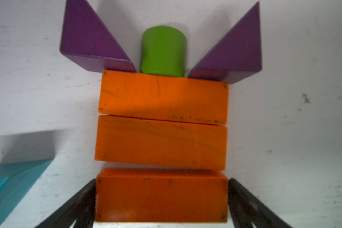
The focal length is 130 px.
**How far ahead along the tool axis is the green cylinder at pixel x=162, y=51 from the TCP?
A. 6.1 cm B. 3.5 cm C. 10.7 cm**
B. 3.5 cm

